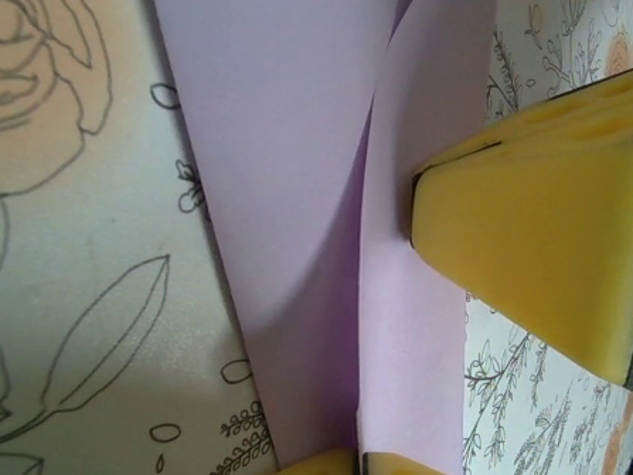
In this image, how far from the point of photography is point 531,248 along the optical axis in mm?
77

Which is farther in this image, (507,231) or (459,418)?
(459,418)

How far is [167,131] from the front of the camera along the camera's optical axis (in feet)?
0.215

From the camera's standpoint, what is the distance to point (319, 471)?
8.0cm

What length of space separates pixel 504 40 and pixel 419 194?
62mm

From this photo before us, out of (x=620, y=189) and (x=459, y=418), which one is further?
(x=459, y=418)

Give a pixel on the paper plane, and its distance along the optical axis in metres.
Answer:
[303, 149], 0.079 metres

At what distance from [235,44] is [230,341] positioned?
38 mm

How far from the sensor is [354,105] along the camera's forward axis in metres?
0.086

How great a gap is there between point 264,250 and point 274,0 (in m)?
0.032

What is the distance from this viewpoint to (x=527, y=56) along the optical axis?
0.142 metres

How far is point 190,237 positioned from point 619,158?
0.176ft

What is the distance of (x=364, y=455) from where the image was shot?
8.5 cm

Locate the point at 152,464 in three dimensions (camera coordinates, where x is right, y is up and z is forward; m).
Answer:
(-0.020, -0.028, 0.067)

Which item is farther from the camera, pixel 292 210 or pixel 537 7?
pixel 537 7

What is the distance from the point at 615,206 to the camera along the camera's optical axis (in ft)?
0.221

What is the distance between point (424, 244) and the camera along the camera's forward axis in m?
0.092

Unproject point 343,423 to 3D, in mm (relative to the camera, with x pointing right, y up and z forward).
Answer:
(5, -32, 93)
